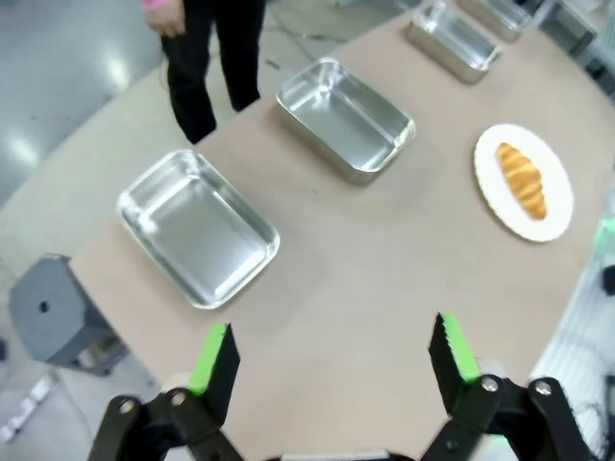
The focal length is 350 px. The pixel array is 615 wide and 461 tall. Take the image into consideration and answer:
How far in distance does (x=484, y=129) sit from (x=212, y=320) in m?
0.542

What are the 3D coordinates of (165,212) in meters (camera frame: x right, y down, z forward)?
(-0.183, -0.030, 0.426)

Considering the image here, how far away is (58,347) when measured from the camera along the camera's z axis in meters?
0.749

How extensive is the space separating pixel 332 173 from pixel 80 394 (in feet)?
4.483

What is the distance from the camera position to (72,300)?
796 millimetres

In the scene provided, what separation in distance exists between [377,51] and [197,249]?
0.473 meters

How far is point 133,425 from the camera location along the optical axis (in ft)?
0.273

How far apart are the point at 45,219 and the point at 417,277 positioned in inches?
64.41

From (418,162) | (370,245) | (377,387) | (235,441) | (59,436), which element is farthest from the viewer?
(59,436)

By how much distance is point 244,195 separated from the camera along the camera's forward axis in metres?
0.458

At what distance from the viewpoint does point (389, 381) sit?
1.330 ft

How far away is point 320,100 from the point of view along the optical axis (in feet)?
1.673

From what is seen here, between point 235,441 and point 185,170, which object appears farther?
point 185,170

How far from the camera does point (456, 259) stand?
46.6 centimetres

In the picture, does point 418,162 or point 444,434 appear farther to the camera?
point 418,162

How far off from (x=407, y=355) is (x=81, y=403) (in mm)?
1364

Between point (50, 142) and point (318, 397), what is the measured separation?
1833 millimetres

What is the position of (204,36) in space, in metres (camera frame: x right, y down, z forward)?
(-0.302, -0.585, 0.875)

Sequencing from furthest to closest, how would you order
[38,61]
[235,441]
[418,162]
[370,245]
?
[38,61], [418,162], [370,245], [235,441]

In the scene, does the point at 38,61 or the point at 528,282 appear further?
the point at 38,61

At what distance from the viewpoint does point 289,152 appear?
0.487m

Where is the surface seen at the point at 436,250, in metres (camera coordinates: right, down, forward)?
(0.182, 0.020, 0.467)

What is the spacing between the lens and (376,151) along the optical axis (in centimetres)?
49.5
